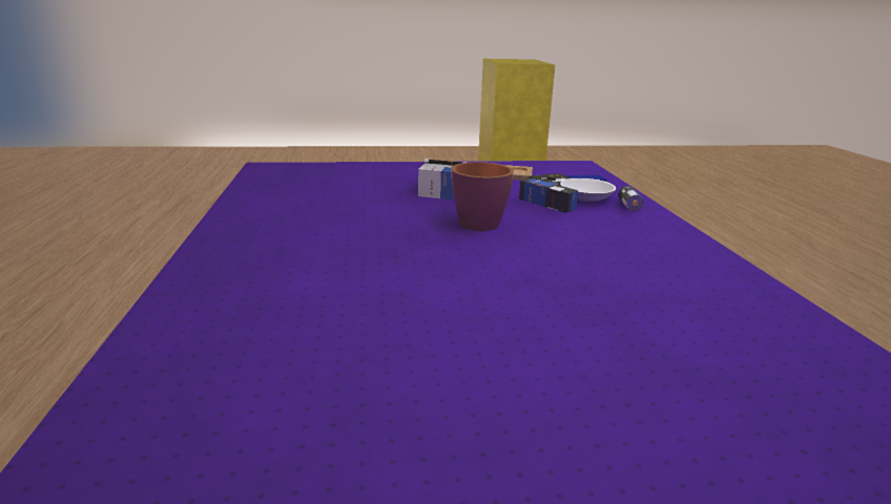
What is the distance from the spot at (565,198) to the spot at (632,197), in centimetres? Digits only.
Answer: 10.3
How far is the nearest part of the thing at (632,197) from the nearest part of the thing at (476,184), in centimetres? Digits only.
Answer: 20.0
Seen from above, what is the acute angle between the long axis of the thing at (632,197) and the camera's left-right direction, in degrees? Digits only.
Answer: 88
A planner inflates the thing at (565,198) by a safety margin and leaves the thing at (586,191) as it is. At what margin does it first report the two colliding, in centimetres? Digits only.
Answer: 2.2
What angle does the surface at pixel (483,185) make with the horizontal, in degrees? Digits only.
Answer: 86
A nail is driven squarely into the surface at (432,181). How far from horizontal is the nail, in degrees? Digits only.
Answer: 0
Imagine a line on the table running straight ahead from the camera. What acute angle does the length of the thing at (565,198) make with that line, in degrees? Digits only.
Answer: 45
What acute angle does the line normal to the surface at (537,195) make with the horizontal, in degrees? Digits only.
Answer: 0
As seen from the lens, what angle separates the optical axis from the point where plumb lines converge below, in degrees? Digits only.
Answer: 67
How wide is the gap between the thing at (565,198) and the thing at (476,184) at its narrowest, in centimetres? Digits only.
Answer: 9.7
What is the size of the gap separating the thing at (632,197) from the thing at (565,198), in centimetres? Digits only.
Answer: 7.4
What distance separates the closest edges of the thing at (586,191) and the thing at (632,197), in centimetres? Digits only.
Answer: 0.6
